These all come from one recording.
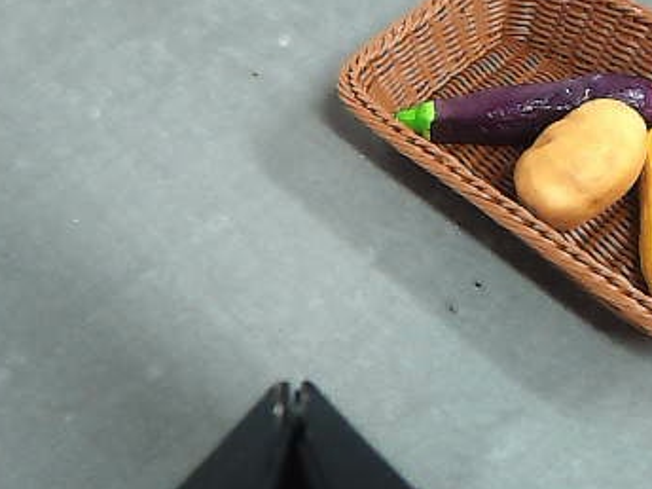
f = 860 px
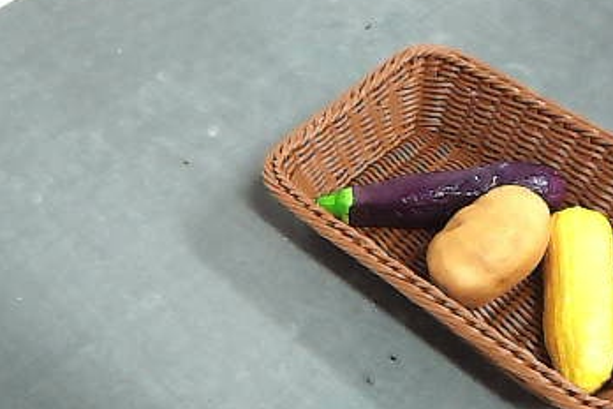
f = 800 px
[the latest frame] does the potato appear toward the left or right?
right

